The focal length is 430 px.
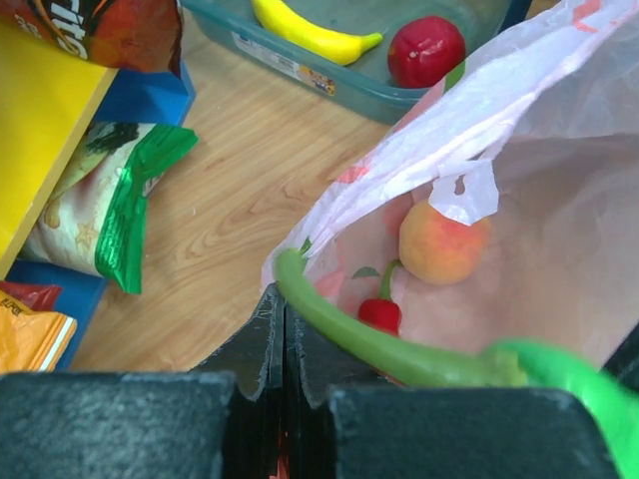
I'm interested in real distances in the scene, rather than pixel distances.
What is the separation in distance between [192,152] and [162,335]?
7.65 inches

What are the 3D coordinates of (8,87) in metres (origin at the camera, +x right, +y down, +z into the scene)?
(-0.235, -0.115, 0.308)

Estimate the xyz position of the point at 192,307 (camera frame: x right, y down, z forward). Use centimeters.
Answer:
(-12.1, 6.5, 40.1)

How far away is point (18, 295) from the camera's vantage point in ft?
0.770

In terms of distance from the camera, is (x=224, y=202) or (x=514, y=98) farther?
(x=224, y=202)

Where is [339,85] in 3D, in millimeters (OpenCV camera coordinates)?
(18, -144, 406)

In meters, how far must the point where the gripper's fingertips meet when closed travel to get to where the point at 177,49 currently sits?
0.263

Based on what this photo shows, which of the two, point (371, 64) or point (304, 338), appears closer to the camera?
point (304, 338)

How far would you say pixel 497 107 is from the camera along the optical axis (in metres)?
0.138

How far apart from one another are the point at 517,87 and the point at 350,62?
1.208 feet

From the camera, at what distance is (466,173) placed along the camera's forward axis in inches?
5.47

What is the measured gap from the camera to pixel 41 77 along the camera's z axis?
1.025 ft

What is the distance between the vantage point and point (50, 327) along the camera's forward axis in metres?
0.225

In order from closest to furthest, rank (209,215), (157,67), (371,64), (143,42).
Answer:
1. (143,42)
2. (157,67)
3. (209,215)
4. (371,64)

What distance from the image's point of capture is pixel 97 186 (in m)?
0.326

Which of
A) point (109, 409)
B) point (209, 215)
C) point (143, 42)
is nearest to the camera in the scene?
point (109, 409)

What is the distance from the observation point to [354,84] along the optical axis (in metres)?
0.393

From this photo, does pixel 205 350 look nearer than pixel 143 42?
No

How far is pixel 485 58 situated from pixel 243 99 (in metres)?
0.364

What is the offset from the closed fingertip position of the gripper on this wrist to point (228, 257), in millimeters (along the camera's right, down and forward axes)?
(-78, -1, 269)

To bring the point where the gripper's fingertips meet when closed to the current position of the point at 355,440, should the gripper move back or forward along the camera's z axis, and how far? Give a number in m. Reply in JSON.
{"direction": "back", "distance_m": 0.116}

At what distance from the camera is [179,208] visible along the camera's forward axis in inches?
17.08

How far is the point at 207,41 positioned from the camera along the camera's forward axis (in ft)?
1.648

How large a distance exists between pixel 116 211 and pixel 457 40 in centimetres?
35.0

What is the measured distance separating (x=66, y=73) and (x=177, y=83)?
0.477 ft

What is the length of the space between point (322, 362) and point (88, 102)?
0.309 meters

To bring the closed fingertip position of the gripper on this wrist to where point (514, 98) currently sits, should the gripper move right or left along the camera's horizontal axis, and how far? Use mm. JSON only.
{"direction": "right", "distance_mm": 72}
